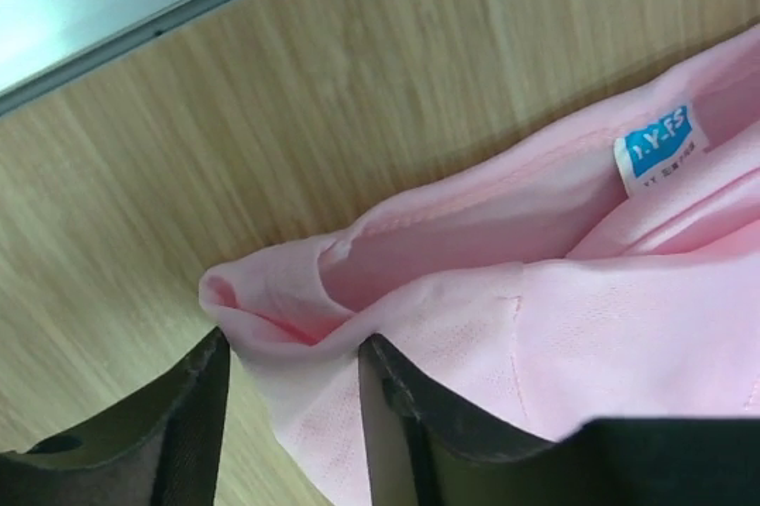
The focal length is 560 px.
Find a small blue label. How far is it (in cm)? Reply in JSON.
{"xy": [652, 144], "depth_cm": 14.6}
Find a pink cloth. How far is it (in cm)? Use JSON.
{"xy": [564, 299], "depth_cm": 15.2}
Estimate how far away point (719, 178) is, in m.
0.143
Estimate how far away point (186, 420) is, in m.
0.091
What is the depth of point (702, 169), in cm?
14.3
